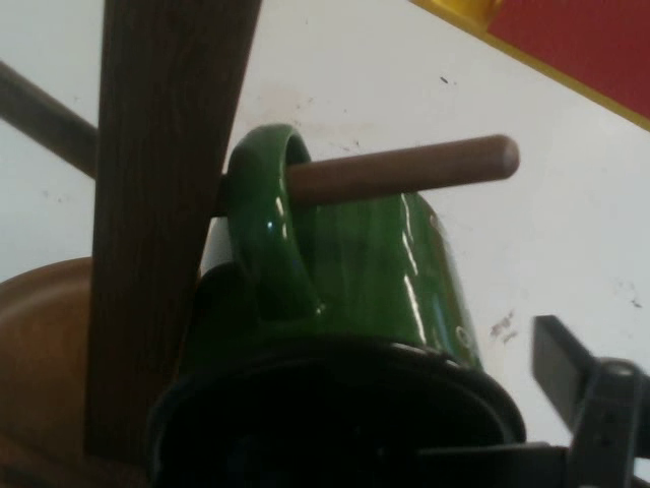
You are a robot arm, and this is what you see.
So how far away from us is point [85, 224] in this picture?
About 28.9 cm
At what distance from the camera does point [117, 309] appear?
About 14.3 cm
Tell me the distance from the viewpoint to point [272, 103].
About 39.4 cm
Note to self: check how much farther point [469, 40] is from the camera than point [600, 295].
About 16.9 cm
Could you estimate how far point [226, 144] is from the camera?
About 11.4 cm
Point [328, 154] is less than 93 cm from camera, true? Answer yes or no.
Yes
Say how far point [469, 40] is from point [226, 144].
About 47.5 cm
